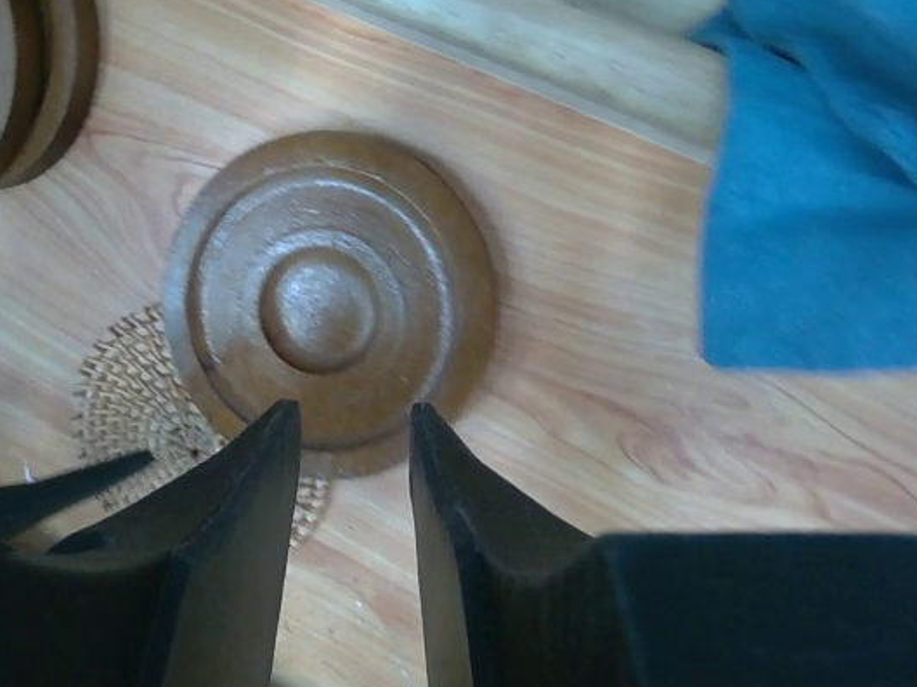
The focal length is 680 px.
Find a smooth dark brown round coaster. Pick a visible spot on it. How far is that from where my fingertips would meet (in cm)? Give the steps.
Where the fingertips would meet: at (352, 421), depth ≈ 14.9 cm
Smooth dark brown round coaster: at (330, 285), depth ≈ 21.5 cm
Forward = object depth - fingertip depth = 21.5 - 14.9 = 6.6 cm
Right of the fingertips ≈ -1.0 cm
Down from the fingertips ≈ -3.4 cm
Distance = √(forward² + right² + down²) = √(6.6² + (-1.0)² + (-3.4)²) = 7.5 cm
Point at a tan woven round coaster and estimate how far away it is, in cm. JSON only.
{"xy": [134, 405], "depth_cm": 25.8}
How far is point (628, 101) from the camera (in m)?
0.141
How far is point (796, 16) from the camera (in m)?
0.136
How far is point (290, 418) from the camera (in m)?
0.136
